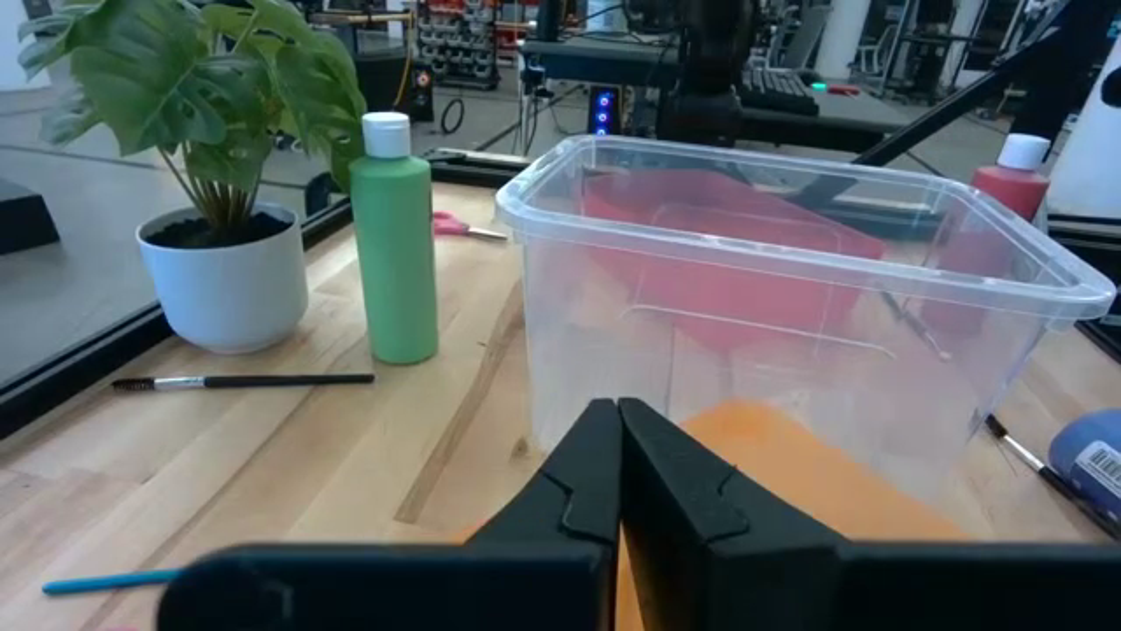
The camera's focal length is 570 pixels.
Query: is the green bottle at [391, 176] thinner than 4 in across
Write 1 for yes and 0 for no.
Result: 1
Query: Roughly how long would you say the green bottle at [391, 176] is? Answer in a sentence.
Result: That's around 6.5 in.
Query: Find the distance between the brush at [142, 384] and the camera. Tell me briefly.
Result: Roughly 14.1 in from the viewpoint.
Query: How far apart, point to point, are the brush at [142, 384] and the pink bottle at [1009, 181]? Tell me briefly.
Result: Around 24.9 in, point to point.
